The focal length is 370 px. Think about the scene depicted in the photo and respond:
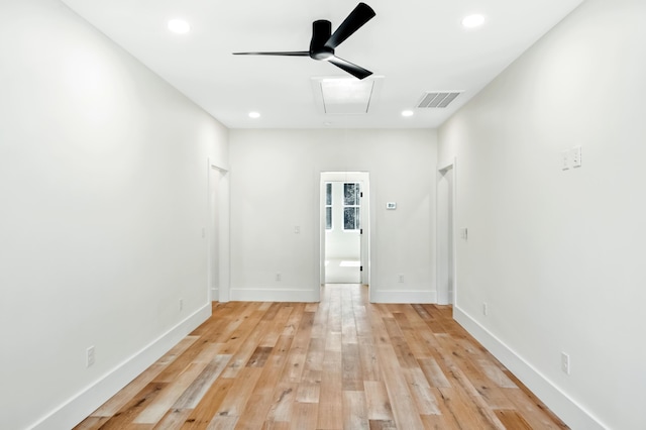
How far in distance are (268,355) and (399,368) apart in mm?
1198

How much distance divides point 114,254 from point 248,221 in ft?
9.63

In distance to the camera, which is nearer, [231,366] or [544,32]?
[544,32]

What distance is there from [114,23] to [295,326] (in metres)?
3.40

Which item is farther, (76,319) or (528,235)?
(528,235)

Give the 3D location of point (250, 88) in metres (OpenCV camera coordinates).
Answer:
(-0.73, -1.28, 3.75)

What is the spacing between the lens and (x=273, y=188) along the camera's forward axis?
5.65 m

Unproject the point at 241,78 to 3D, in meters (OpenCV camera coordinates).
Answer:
(-0.76, -1.28, 3.47)

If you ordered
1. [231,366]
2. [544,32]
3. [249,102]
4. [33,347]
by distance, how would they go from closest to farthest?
[33,347]
[544,32]
[231,366]
[249,102]

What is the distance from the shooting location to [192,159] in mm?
4184

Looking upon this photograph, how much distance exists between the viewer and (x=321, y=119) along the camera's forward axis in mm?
5020

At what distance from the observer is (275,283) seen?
566 cm

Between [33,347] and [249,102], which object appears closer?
[33,347]

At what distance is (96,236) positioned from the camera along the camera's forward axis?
255 cm

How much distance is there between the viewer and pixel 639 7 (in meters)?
1.81

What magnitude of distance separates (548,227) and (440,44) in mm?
1547

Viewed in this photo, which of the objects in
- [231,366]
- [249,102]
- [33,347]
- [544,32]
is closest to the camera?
[33,347]

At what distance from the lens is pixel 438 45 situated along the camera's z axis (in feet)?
9.25

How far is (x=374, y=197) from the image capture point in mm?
5590

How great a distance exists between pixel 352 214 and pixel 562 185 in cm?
748

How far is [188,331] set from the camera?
4086mm

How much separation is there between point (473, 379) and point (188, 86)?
369cm

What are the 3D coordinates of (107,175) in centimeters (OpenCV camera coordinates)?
(-155, -29, 267)
